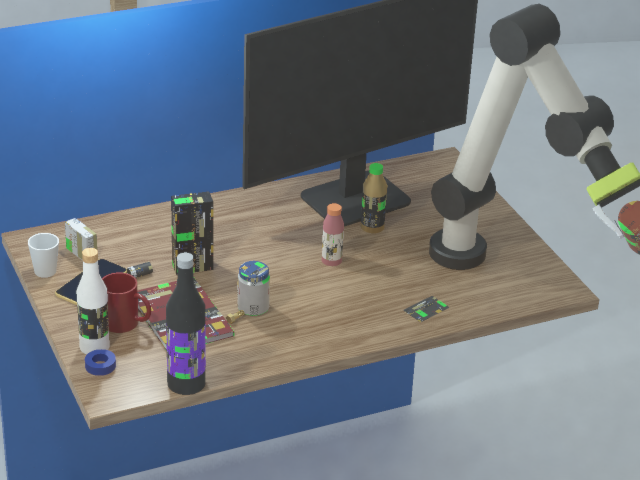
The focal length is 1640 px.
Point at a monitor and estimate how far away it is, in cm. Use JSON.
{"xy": [353, 92], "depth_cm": 365.8}
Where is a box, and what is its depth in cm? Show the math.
Pixel: (193, 229)
Endpoints: (172, 233), (213, 233)
Span in the image = 213 - 172 = 41 px
Physical span ≈ 8.9 cm
Distance = focal length × physical span / span in the image = 1640 × 8.9 / 41 = 356.0 cm
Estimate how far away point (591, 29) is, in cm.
657.8
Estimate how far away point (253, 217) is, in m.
3.756
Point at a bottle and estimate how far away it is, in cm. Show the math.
Pixel: (92, 305)
Endpoints: (77, 301), (107, 300)
Span in the image = √((107 - 77)² + (301 - 300)²) = 30 px
Physical span ≈ 5.9 cm
Distance = focal length × physical span / span in the image = 1640 × 5.9 / 30 = 322.5 cm
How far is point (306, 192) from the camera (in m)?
3.835
